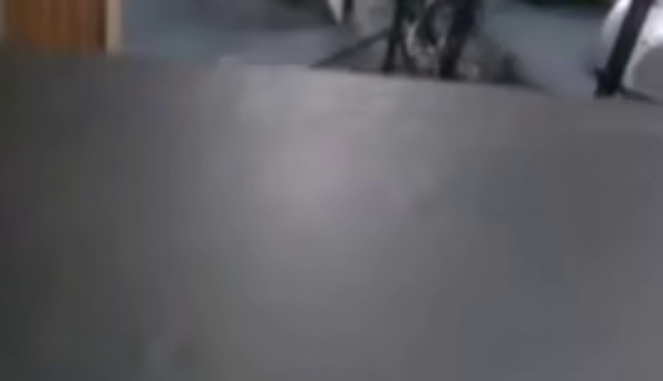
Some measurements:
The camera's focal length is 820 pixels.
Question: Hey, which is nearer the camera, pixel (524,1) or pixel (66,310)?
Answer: pixel (66,310)

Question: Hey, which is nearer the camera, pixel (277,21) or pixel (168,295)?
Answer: pixel (168,295)

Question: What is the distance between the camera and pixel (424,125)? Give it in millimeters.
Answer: 501 mm

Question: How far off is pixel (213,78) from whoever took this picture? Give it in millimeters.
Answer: 510 mm

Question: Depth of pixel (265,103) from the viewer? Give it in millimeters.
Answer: 491 mm

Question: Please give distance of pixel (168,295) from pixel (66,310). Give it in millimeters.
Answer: 41 mm

